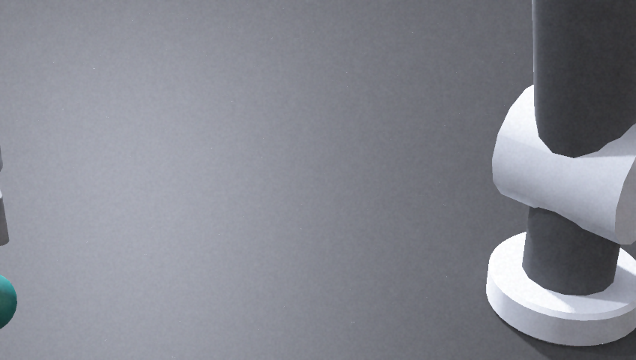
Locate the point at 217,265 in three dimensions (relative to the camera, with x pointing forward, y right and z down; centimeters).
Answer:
(91.9, -9.6, 8.2)

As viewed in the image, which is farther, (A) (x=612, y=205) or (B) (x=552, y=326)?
(B) (x=552, y=326)

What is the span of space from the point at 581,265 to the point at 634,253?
161mm

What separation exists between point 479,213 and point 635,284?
0.207 m

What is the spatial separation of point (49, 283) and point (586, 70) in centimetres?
51.9

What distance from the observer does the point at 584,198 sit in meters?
0.751

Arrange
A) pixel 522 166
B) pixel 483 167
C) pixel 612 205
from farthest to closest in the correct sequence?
pixel 483 167 → pixel 522 166 → pixel 612 205

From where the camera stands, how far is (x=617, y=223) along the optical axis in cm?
74.7

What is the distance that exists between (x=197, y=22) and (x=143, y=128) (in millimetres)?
366

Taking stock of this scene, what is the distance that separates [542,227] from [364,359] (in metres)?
0.187

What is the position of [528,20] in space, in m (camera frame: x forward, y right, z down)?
(1.501, 0.330, -0.250)

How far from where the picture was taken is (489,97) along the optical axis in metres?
1.254

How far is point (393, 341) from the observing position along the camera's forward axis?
0.822 m

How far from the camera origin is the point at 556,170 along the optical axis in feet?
2.504

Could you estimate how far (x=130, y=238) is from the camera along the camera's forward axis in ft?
3.146

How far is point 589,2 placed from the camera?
662 mm

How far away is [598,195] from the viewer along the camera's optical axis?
2.433 feet

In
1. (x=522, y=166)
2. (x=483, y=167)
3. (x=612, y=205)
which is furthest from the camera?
(x=483, y=167)

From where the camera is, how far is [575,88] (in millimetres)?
710

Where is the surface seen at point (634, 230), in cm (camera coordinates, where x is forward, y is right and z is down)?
(78.0, 25.8, 4.1)

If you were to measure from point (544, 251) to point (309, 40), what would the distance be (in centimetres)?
69.9

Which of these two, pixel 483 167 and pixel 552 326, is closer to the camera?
pixel 552 326
